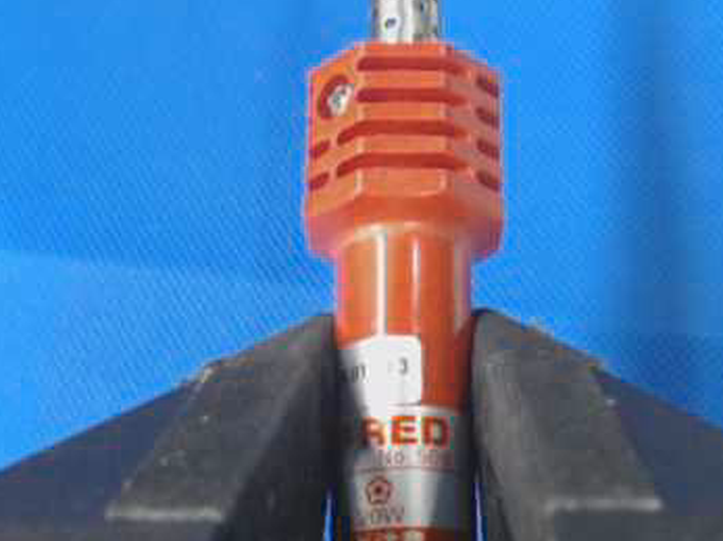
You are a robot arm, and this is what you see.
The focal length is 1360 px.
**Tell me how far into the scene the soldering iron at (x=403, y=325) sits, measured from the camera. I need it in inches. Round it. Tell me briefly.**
Measured from the camera, the soldering iron at (x=403, y=325) is 6 inches away.

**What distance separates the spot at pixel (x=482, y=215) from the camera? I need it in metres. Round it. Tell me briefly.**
Along the camera's viewing axis, the spot at pixel (x=482, y=215) is 0.15 metres out.

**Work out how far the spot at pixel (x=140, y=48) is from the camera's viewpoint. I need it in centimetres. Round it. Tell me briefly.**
From the viewpoint of this photo, the spot at pixel (x=140, y=48) is 24 centimetres away.

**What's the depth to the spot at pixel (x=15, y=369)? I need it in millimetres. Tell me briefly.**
Along the camera's viewing axis, the spot at pixel (x=15, y=369) is 222 millimetres out.

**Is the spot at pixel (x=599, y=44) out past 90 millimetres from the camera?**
Yes.

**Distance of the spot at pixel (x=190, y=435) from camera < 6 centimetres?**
No.

